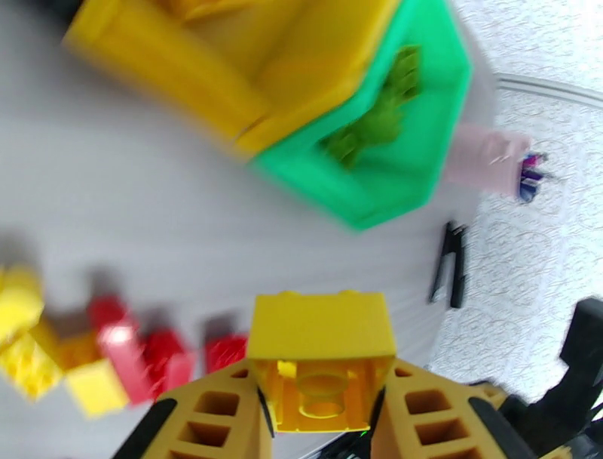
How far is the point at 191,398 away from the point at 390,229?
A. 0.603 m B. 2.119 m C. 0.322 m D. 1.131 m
C
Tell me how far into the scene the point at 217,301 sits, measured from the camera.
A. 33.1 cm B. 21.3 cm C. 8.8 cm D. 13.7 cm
B
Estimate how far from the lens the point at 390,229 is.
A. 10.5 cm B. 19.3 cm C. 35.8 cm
C
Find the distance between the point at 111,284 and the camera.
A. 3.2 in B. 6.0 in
B
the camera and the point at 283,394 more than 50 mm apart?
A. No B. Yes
B
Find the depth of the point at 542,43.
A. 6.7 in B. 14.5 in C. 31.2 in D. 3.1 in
B
